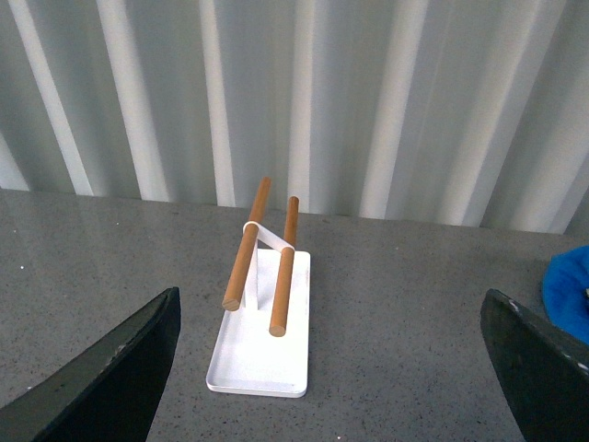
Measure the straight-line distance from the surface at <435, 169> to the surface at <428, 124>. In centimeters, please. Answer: 9.7 cm
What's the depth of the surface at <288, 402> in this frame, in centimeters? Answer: 37.7 cm
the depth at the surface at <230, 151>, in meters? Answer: 0.641 m
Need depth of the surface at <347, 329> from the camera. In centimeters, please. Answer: 46.6 cm
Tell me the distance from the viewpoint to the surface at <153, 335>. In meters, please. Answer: 0.082 m
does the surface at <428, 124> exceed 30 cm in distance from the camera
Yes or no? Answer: Yes
